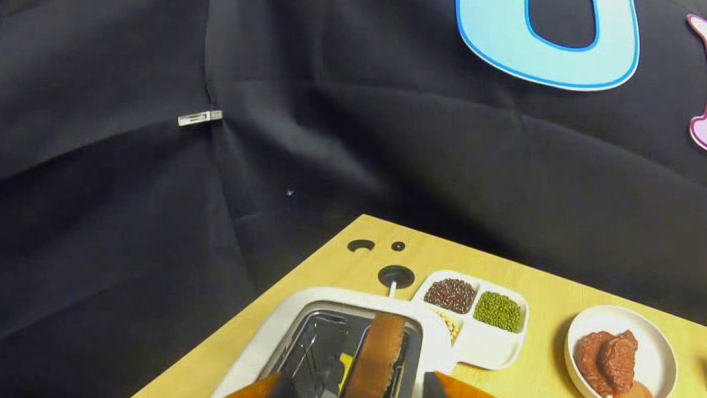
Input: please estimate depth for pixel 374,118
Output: about 56.1 centimetres
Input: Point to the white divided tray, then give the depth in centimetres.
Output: 485,349, 30.2 centimetres
